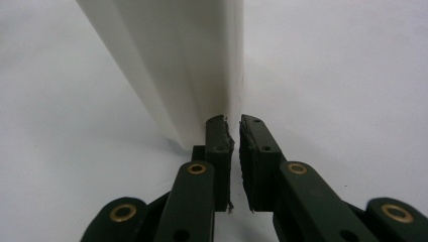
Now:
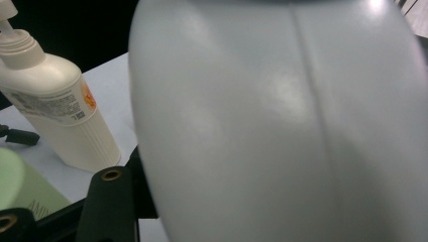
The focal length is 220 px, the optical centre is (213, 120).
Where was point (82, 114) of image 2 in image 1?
out of view
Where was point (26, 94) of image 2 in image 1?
out of view
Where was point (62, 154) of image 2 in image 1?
out of view
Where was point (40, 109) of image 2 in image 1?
out of view
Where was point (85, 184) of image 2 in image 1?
out of view
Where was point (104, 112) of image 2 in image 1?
out of view
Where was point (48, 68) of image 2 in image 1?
out of view
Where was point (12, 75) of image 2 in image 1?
out of view
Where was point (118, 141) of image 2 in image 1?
out of view
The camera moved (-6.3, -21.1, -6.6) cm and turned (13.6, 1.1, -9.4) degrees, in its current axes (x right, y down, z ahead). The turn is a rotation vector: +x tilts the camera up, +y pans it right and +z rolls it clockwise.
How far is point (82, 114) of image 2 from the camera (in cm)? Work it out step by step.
In image 1: out of view, so can't triangulate
Depth ≈ 25.9 cm
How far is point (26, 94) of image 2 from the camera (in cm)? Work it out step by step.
In image 1: out of view, so can't triangulate
Depth ≈ 22.8 cm
